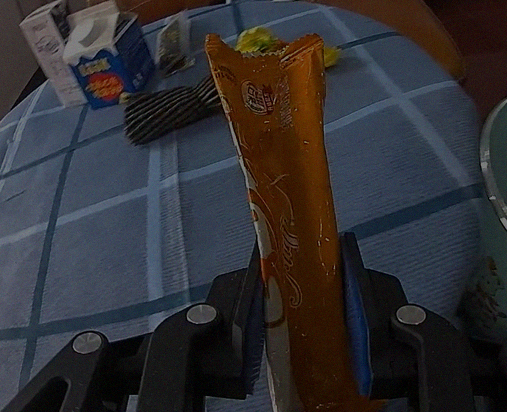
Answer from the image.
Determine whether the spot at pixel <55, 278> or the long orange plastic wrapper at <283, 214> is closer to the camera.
long orange plastic wrapper at <283, 214>
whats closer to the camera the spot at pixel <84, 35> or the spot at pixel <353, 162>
spot at pixel <353, 162>
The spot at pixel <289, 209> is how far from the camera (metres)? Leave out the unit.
0.106
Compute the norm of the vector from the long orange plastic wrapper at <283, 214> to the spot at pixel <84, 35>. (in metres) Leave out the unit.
0.350
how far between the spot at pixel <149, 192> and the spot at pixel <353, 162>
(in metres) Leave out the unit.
0.161
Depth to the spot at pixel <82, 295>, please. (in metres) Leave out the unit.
0.247
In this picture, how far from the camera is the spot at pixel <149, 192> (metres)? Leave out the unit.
0.298
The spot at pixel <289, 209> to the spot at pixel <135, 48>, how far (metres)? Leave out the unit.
0.364
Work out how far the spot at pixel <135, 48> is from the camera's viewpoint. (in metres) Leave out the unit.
0.389
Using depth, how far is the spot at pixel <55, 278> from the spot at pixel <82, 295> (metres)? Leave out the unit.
0.036
